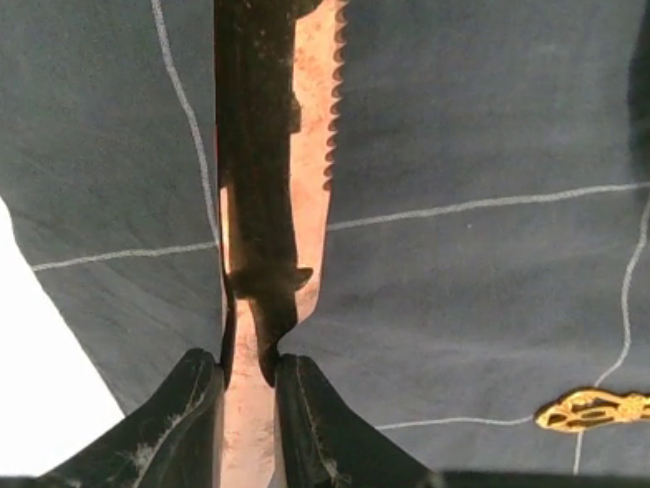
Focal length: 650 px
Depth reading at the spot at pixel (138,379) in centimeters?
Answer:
around 18.1 cm
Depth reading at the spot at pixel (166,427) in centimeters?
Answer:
around 8.9 cm
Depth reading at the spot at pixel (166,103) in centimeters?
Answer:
around 12.5 cm
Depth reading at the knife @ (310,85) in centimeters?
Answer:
around 10.3 cm
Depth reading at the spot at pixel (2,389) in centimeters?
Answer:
around 18.3 cm
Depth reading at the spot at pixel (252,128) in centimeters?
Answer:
around 10.5 cm
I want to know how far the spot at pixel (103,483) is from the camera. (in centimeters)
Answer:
around 6.7 cm
